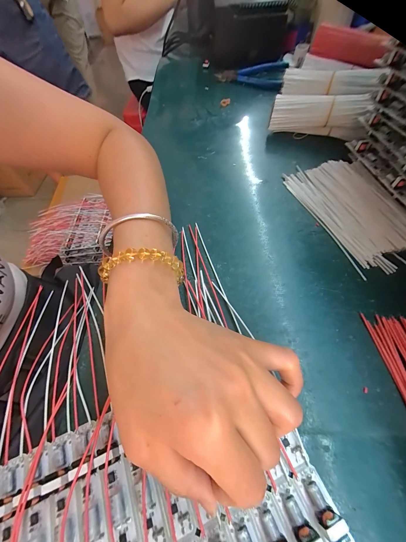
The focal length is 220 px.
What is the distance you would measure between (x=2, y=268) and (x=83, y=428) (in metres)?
0.163

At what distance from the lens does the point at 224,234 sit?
23.1cm

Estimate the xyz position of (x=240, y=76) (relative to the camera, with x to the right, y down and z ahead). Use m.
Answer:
(0.069, -0.363, 0.409)

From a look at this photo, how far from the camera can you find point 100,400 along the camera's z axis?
15.7cm

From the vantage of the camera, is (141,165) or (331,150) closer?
(141,165)

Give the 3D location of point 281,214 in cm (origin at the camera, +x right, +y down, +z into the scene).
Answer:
(8.8, -6.3, 24.4)

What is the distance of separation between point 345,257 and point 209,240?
0.434 ft

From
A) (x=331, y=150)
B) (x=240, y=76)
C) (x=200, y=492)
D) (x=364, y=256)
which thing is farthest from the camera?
(x=240, y=76)

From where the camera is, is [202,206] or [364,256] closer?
[364,256]

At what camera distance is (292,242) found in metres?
0.224

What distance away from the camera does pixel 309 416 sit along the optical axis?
14.5 cm

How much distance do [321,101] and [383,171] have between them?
0.382 feet

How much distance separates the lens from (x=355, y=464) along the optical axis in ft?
0.435

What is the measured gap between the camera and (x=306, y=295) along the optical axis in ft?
0.633

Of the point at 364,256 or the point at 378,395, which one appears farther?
the point at 364,256

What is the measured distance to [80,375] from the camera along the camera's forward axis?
0.167 meters

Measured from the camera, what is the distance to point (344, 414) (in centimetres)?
14.6

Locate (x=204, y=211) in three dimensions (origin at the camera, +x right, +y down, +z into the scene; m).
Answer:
(0.002, -0.070, 0.256)

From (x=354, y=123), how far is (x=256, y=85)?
0.231 m

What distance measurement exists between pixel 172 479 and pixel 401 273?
0.234 meters

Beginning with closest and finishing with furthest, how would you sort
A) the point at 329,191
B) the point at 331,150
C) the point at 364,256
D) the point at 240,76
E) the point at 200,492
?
the point at 200,492
the point at 364,256
the point at 329,191
the point at 331,150
the point at 240,76

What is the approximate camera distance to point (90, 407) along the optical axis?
0.155 meters

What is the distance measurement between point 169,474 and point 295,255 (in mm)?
192
